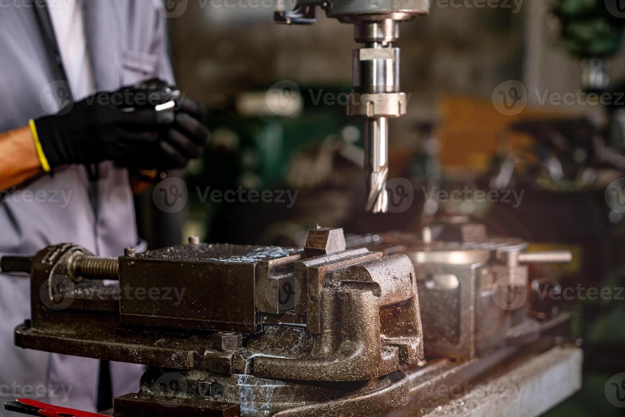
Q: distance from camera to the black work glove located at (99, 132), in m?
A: It's roughly 1.29 meters from the lens.
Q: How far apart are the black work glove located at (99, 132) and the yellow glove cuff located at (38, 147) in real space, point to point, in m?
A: roughly 0.08 meters
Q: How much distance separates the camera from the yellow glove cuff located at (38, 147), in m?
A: I'd say 1.28 meters.
